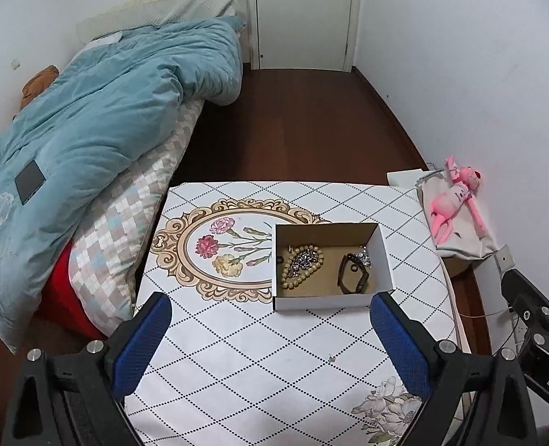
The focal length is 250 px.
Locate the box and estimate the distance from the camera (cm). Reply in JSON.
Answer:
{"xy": [332, 304], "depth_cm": 35.0}

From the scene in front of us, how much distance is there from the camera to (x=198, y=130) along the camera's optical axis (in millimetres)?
1377

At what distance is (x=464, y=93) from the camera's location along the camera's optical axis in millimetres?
690

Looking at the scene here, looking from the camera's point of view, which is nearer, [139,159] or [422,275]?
[422,275]

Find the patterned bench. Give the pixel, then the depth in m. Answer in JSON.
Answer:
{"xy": [251, 352], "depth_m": 0.336}

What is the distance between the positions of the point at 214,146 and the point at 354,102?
1.06m

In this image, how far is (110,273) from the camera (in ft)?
1.27

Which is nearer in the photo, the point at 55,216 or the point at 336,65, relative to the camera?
the point at 55,216

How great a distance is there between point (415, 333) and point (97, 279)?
0.48m

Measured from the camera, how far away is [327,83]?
1.78 metres

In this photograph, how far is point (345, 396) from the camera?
11.56 inches

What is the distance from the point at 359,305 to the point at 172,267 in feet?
1.05

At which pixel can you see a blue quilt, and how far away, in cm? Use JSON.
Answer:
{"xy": [84, 141], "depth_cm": 38.1}

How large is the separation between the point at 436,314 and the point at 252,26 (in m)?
2.20

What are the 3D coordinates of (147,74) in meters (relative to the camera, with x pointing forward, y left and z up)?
(0.503, 0.325, 0.383)

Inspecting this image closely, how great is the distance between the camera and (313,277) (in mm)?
405

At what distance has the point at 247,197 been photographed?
0.51m

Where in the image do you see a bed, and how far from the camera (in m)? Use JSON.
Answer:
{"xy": [137, 206], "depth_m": 0.475}

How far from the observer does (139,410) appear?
26.5 centimetres

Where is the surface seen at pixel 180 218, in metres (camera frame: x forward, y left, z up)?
(0.475, 0.187, 0.009)

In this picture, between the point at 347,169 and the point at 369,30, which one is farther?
the point at 369,30
